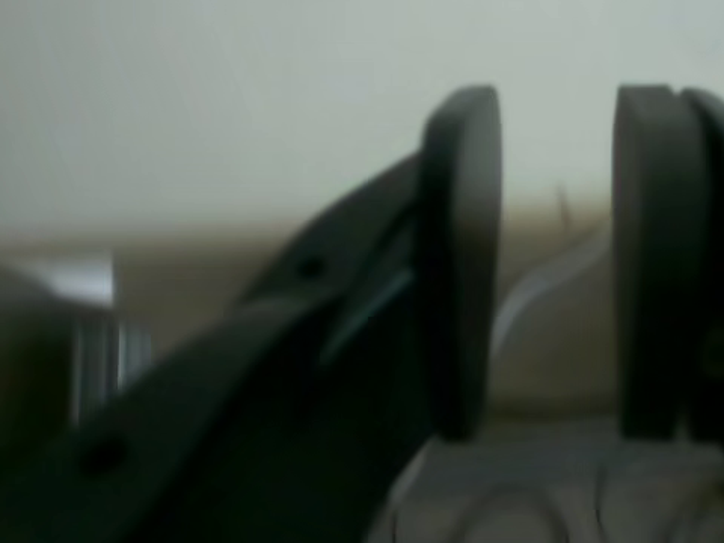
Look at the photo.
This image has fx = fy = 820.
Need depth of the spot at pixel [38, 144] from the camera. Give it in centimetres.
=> 22.6cm
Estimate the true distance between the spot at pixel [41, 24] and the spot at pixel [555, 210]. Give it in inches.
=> 5.6in
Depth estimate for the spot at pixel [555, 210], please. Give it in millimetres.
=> 182mm
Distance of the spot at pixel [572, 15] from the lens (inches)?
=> 7.3in
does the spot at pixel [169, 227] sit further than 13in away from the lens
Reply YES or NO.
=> NO
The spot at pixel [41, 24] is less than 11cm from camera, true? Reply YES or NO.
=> NO
